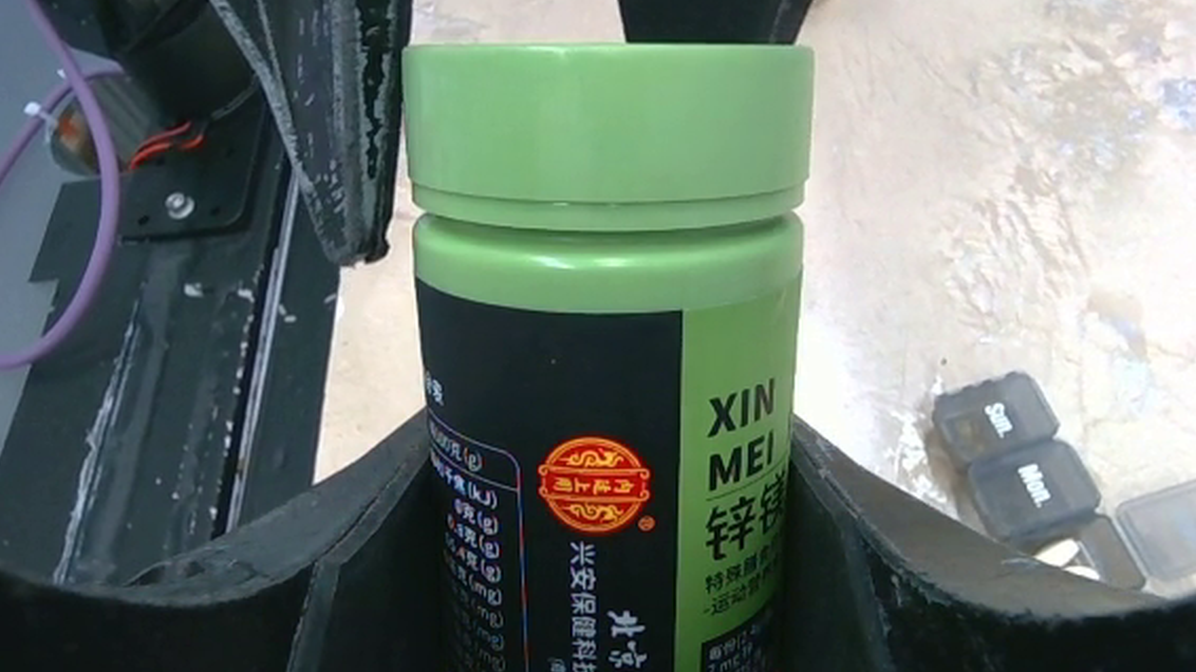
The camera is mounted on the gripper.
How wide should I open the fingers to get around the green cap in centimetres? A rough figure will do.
That'd be about 2 cm.
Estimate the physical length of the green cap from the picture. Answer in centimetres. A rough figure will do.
Best guess, 4 cm.
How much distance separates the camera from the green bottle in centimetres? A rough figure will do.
The green bottle sits about 8 cm away.
